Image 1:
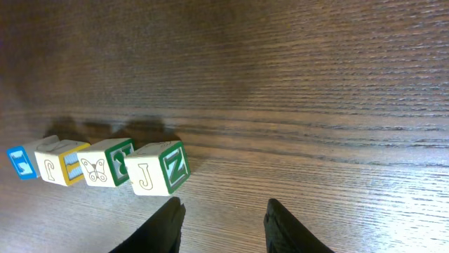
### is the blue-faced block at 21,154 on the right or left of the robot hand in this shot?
Left

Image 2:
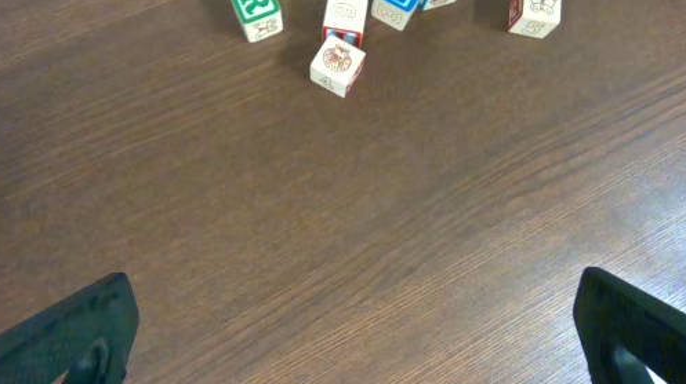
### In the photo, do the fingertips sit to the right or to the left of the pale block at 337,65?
Right

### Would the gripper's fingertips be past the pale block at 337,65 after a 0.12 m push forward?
No

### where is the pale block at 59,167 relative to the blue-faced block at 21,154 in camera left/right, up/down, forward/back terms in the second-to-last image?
0.046 m to the right, 0.008 m down, 0.017 m back

